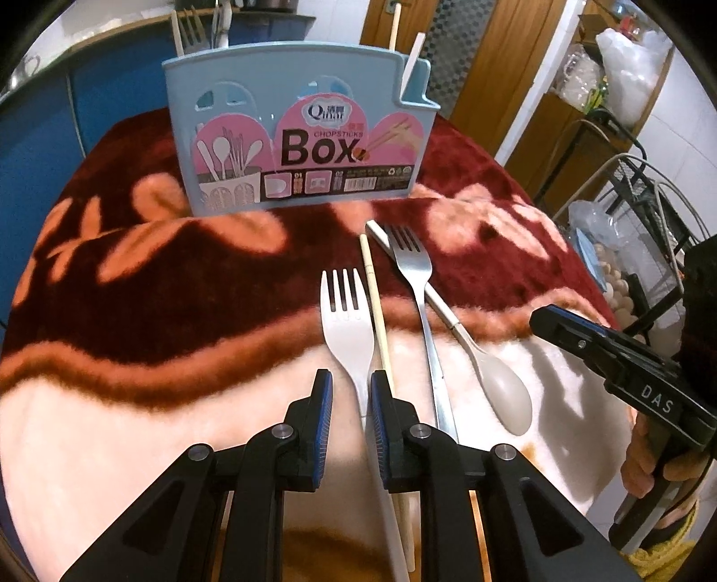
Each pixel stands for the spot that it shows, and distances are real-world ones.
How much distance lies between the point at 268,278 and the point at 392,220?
0.101 metres

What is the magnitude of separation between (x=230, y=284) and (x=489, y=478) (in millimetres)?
147

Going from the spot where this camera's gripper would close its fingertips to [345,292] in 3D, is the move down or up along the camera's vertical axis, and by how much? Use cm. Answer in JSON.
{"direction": "up", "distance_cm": 4.3}

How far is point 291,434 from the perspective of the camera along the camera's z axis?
0.246ft

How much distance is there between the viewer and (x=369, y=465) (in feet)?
0.354

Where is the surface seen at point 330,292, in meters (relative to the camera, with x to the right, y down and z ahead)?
(-0.012, -0.008, 0.150)

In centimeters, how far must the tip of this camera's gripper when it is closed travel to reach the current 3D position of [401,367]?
2.6

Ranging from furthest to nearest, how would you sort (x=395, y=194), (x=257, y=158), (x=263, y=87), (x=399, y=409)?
(x=395, y=194), (x=257, y=158), (x=263, y=87), (x=399, y=409)

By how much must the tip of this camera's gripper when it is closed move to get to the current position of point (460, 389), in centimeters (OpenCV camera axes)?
(5.8, 0.9, 0.4)

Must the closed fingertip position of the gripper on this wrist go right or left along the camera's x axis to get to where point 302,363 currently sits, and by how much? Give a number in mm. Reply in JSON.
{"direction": "left", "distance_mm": 23}

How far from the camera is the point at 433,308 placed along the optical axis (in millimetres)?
157

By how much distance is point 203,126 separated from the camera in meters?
0.119

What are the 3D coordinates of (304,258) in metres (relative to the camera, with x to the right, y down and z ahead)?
(-0.028, -0.028, 0.160)

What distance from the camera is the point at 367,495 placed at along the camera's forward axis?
10.0cm

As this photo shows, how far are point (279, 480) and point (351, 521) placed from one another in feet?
0.189

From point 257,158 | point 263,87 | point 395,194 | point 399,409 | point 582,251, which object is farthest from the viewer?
point 582,251

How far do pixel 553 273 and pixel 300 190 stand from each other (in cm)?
23.1

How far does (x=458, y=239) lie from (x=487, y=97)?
4.602 ft

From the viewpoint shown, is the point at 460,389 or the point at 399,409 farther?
the point at 460,389

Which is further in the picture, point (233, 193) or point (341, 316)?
point (233, 193)

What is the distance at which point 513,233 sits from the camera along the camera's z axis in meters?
0.224

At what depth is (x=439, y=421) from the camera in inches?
4.77

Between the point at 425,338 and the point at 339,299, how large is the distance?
0.051m

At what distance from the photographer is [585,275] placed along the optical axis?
0.739ft

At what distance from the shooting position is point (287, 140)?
145mm

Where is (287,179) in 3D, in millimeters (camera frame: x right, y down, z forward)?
(-44, -86, 170)
